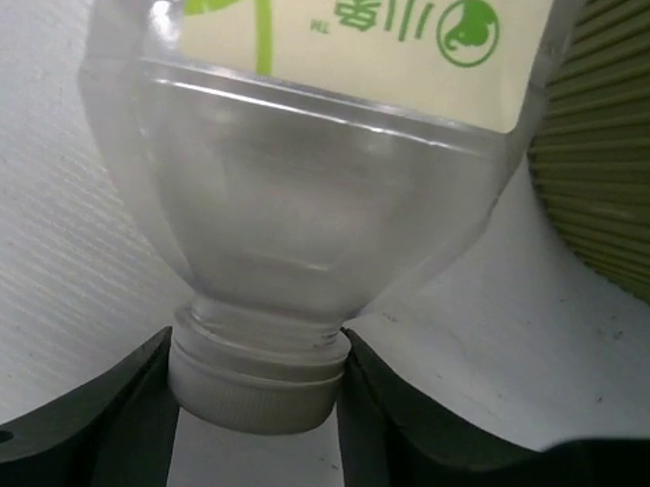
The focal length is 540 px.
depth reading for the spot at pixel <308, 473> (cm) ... 17.0
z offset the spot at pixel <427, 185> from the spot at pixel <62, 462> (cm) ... 2.6
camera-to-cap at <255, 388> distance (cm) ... 10.7
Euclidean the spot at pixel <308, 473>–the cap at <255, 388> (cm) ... 7.8
